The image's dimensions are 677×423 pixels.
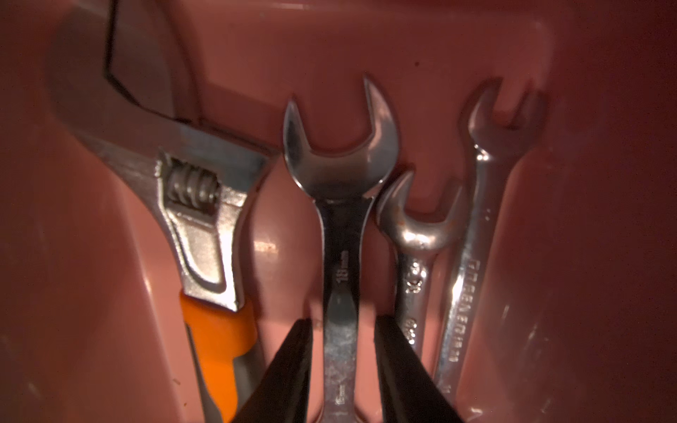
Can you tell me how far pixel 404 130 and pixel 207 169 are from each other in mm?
57

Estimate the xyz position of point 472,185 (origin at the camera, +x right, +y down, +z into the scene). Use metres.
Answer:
(0.044, -0.006, 0.076)

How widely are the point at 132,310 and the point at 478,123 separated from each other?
13.1cm

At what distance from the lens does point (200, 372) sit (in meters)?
0.081

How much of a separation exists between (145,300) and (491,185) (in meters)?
0.130

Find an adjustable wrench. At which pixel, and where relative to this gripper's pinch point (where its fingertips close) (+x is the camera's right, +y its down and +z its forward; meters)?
[197, 219], offset (-0.043, -0.048, -0.029)

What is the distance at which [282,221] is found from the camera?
0.261 feet

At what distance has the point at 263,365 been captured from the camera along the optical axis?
0.302ft

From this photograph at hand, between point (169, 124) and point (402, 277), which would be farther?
point (402, 277)

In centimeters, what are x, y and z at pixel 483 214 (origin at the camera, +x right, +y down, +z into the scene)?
(4.9, 0.2, 7.8)

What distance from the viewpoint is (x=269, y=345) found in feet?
0.312

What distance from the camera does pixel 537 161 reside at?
77mm

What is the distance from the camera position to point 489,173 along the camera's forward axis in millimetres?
74

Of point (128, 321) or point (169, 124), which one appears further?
point (128, 321)

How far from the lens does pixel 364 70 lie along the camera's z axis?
0.223 ft

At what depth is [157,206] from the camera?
0.064m

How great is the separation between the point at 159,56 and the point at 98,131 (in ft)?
0.079
